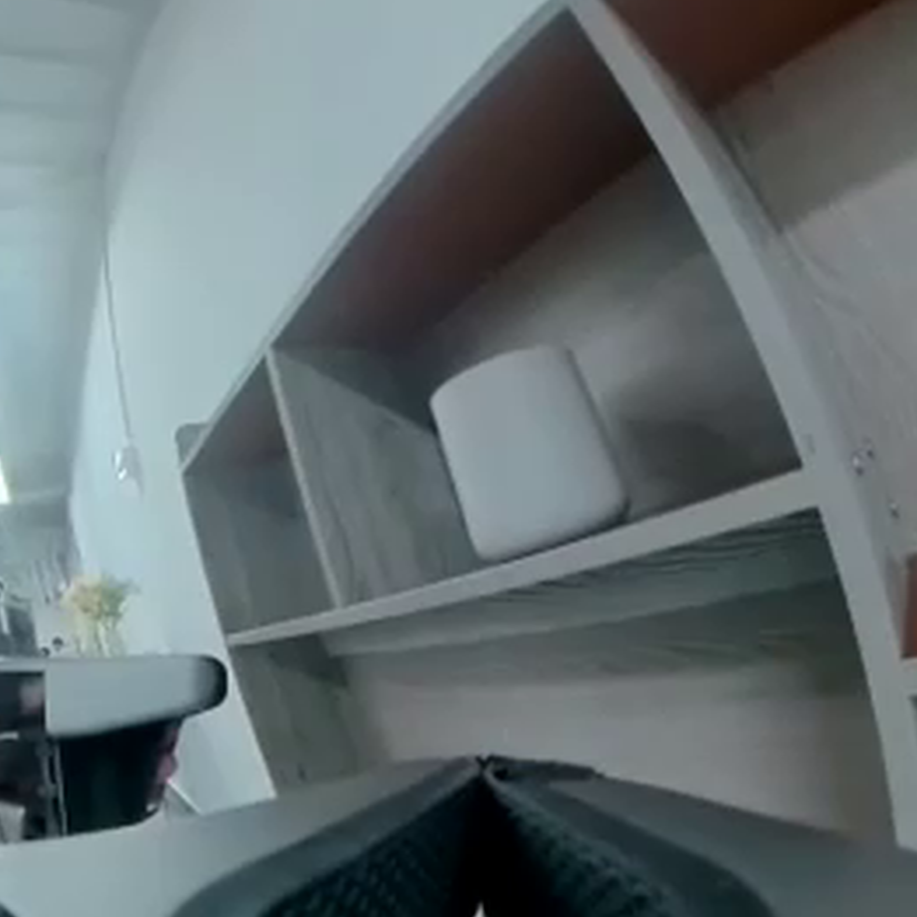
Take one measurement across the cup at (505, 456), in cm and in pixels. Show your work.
Actual size: about 7.9 cm
Opposite edges: (452, 475), (601, 425)
Size in pixels = sqrt((601 - 452)^2 + (475 - 425)^2) = 157 px
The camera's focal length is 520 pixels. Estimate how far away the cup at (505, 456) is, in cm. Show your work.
Depth = focal length * actual size / size in pixels = 520 * 7.9 / 157 = 26.2 cm
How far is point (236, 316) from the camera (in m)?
0.73
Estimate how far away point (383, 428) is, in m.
0.43
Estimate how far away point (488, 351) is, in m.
0.40
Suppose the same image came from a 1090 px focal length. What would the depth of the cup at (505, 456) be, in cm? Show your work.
Depth = focal length * actual size / size in pixels = 1090 * 7.9 / 157 = 54.8 cm
